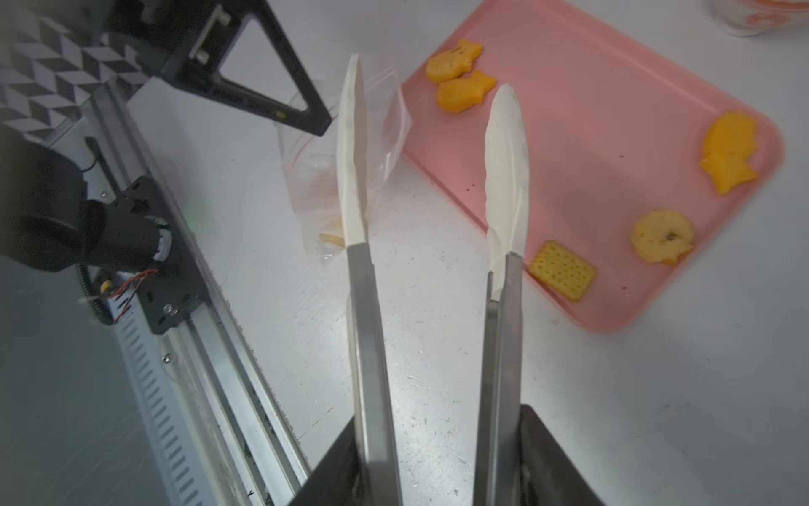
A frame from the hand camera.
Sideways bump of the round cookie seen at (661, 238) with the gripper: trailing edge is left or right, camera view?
left
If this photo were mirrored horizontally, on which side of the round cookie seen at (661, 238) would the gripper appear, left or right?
right
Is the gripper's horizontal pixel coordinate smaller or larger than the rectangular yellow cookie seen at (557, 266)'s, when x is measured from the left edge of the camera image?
smaller
